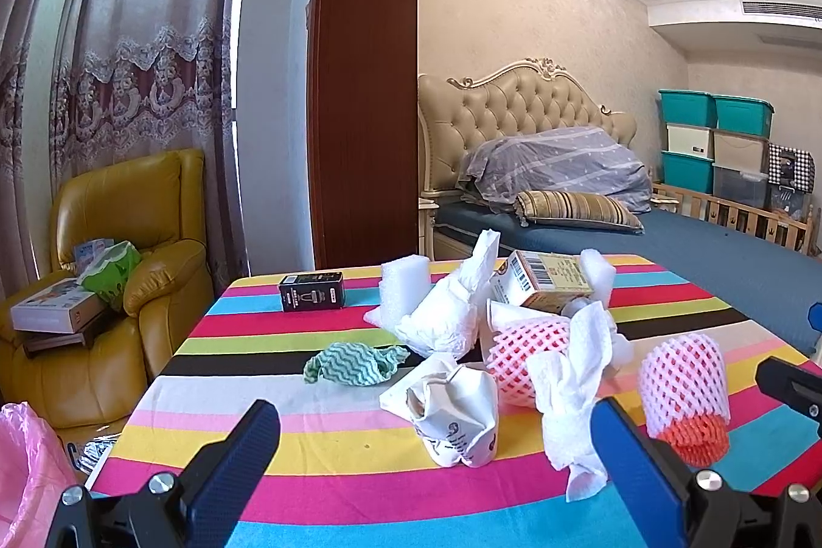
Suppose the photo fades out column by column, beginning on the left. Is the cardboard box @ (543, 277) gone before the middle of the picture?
no
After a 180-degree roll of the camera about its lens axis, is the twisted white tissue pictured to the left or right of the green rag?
left
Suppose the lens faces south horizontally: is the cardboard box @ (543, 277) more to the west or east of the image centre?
west
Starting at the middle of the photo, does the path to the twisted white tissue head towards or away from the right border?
towards
